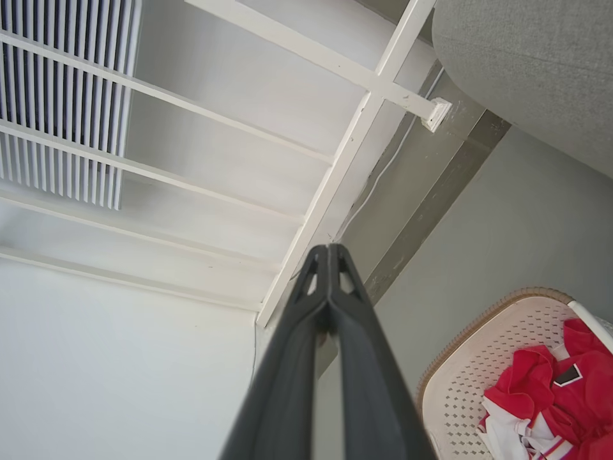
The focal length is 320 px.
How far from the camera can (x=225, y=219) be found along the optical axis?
1.102 m

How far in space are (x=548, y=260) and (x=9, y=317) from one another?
1278mm

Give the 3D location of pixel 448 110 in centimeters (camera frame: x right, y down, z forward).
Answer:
(32.2, -27.1, 69.2)

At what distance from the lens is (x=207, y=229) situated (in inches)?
43.49

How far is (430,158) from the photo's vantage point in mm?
706

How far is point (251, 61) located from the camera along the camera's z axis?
0.853m

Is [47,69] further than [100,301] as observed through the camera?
No

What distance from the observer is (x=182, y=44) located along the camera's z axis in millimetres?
822

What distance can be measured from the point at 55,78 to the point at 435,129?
33.73 inches

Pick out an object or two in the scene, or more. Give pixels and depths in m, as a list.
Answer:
- basket [476, 358]: 0.423 m

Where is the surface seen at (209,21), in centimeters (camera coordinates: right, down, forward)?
(-24.7, -53.4, 79.3)

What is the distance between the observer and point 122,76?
651mm

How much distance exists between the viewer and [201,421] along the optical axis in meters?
0.999

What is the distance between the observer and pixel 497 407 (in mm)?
425

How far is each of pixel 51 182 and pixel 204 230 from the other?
441 millimetres

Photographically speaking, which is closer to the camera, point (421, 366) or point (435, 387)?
point (435, 387)

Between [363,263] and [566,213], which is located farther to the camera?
[363,263]

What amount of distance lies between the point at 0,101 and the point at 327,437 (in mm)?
1194
